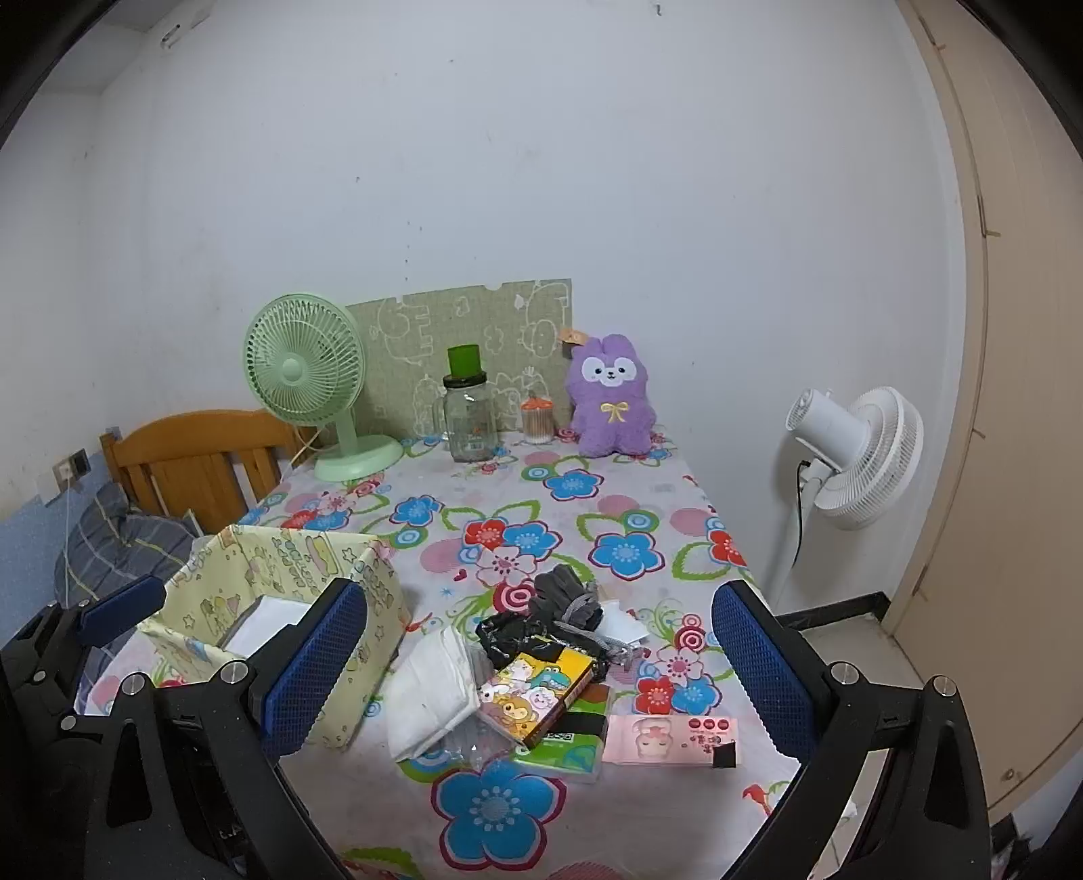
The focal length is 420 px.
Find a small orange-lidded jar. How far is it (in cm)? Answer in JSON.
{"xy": [537, 420], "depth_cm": 71.1}
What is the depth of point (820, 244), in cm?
61.7
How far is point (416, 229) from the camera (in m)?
0.65
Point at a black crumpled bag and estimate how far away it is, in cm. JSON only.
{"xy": [508, 633], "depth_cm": 30.3}
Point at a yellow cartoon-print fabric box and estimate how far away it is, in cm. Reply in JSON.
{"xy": [297, 576], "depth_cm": 34.2}
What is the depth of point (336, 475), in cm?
66.1
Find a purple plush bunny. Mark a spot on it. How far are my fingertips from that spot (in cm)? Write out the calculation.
Where the fingertips would meet: pixel (541, 578), depth ≈ 12.9 cm
Purple plush bunny: pixel (612, 397), depth ≈ 64.7 cm
Forward = object depth − fingertip depth = 64.7 − 12.9 = 51.8 cm
Right of the fingertips ≈ 11.8 cm
Down from the fingertips ≈ -14.2 cm
Distance = √(forward² + right² + down²) = √(51.8² + 11.8² + (-14.2)²) = 55.0 cm
